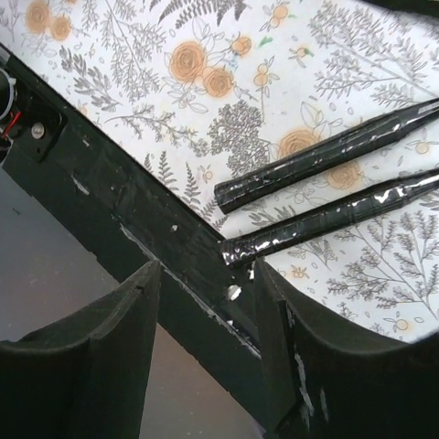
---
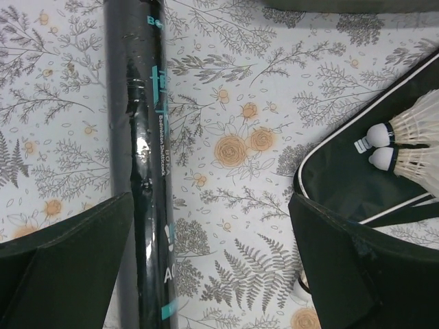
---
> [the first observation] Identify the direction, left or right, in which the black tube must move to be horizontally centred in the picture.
left
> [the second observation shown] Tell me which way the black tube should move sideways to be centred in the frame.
right
